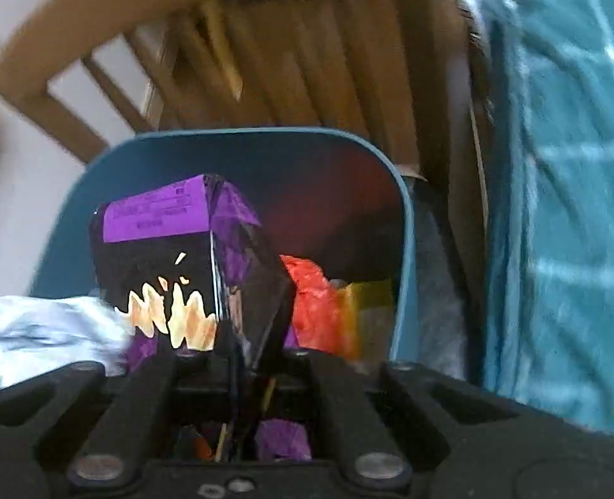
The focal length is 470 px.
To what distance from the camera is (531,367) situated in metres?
0.34

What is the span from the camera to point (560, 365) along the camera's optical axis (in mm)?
324

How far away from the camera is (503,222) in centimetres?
40.0

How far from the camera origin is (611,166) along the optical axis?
312mm

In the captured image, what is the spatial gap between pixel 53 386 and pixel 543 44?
1.509 ft

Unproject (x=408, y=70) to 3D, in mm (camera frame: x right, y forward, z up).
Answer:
(96, 404, 161)

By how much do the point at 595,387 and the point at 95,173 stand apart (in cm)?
39.3

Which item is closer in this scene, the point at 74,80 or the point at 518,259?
the point at 518,259

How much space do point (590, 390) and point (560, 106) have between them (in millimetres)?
232

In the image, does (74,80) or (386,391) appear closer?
(386,391)

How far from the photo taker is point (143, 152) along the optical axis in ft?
0.94

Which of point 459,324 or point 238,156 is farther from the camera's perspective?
point 459,324

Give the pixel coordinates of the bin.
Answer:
(402,245)

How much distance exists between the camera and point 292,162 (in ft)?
0.89

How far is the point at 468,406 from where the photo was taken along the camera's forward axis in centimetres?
7.9

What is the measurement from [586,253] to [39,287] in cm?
38.7

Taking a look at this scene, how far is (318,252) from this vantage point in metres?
0.37

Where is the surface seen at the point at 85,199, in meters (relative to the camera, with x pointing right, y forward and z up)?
(-0.145, 0.285, 0.032)
